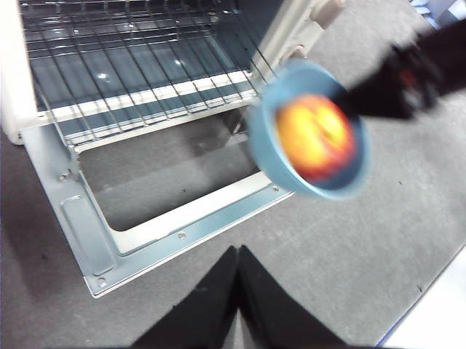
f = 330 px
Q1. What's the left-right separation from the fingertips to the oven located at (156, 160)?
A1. Left 9.7 cm.

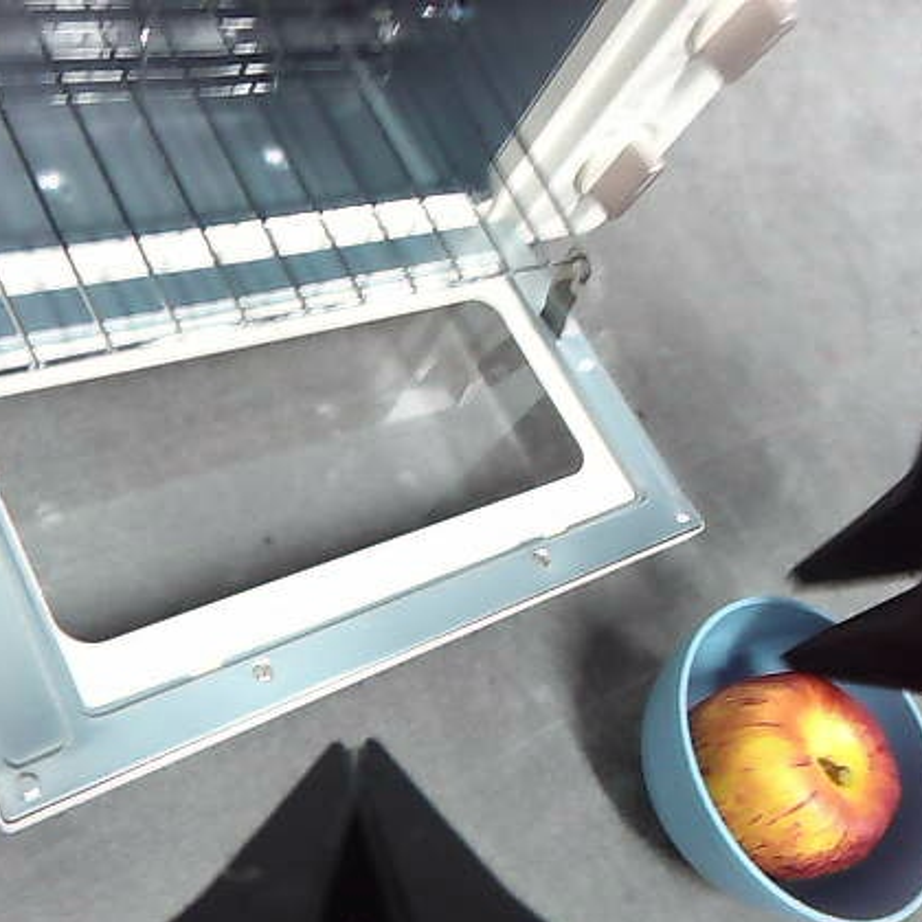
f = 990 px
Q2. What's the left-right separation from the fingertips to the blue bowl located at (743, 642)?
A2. Right 15.6 cm.

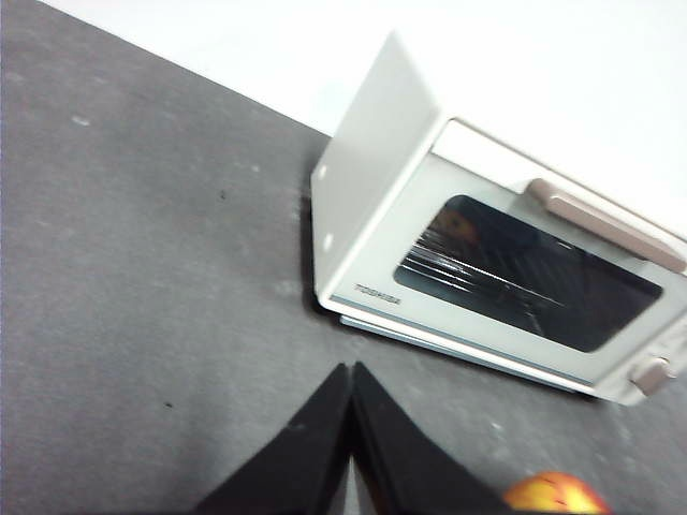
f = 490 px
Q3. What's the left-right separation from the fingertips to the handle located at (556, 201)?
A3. Right 12.9 cm.

